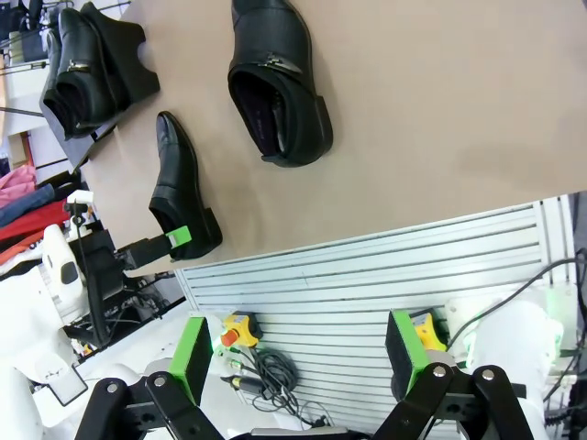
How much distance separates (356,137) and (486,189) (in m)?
0.169

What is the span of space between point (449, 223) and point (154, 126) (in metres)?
0.581

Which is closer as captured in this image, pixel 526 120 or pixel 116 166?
pixel 526 120

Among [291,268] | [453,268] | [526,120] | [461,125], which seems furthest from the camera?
[291,268]

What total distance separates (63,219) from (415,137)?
2024 millimetres

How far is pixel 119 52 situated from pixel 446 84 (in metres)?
0.551

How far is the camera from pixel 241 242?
586 mm

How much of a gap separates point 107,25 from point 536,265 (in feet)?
2.803

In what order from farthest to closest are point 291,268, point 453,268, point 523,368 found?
point 291,268, point 453,268, point 523,368

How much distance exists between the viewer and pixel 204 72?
1.629 feet

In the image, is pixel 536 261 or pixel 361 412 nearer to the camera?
pixel 536 261

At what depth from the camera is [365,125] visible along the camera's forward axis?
0.385m

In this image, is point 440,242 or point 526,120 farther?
point 440,242

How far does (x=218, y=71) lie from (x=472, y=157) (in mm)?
388

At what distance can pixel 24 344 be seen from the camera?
29.7cm

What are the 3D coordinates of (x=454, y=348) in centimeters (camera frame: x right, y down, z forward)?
(29.8, 22.3, 53.8)

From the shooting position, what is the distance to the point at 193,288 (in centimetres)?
101.1

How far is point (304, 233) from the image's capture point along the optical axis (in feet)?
1.637

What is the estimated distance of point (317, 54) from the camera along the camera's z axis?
0.381 m

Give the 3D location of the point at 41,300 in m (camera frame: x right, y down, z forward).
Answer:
(-0.303, 0.088, 0.315)

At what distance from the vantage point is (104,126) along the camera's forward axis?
624 mm

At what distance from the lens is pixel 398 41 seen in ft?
1.055

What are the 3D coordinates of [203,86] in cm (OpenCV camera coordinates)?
(-14.9, -23.4, 50.7)
